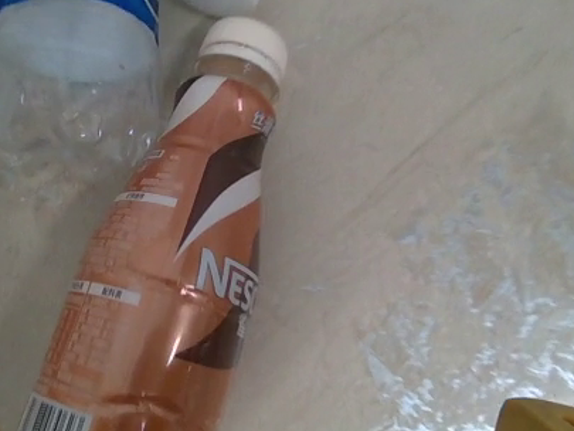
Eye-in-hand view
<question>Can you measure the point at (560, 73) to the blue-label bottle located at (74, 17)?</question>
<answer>About 18.5 centimeters</answer>
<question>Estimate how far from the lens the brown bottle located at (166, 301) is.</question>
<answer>About 15.1 centimeters</answer>
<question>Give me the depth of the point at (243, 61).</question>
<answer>About 19.1 centimeters</answer>
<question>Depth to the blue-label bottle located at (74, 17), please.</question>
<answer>About 16.7 centimeters</answer>
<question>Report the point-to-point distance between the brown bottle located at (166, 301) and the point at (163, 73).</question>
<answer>About 11.2 centimeters</answer>
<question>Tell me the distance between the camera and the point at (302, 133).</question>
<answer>About 22.1 centimeters</answer>
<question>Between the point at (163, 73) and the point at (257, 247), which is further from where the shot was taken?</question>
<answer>The point at (163, 73)</answer>
